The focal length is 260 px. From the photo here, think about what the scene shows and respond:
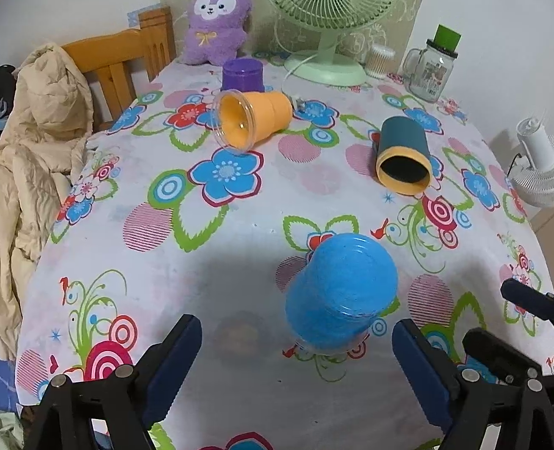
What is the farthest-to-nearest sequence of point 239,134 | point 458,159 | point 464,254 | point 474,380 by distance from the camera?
point 458,159 > point 239,134 > point 464,254 > point 474,380

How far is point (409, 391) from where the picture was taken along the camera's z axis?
164mm

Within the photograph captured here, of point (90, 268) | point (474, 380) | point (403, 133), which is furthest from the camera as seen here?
point (403, 133)

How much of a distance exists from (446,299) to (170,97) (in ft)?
1.623

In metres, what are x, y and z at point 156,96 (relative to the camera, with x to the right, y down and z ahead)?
(-0.218, -0.233, 0.391)

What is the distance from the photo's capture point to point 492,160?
374 mm

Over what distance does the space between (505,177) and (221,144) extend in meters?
0.508

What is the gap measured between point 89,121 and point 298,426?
0.840 metres

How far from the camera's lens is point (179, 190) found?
0.270 m

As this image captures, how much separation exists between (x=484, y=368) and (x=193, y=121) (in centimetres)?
47.2

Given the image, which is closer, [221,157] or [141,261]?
[141,261]

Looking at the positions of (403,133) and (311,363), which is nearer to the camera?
(311,363)

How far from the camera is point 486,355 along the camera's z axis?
0.301 feet

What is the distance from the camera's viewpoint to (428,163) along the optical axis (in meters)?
0.247

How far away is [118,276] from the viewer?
0.687 feet

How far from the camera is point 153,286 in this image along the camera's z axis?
208 millimetres

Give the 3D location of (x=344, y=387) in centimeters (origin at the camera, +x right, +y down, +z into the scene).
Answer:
(5.1, 12.6, 16.8)

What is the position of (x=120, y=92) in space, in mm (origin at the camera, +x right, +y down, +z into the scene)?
(-439, -376, 561)

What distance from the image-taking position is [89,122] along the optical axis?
57.3 centimetres

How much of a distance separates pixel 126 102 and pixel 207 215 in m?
0.603

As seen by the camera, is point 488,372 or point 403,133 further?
point 403,133

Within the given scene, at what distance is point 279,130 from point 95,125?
69.1 centimetres

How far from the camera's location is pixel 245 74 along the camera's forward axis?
0.288 metres
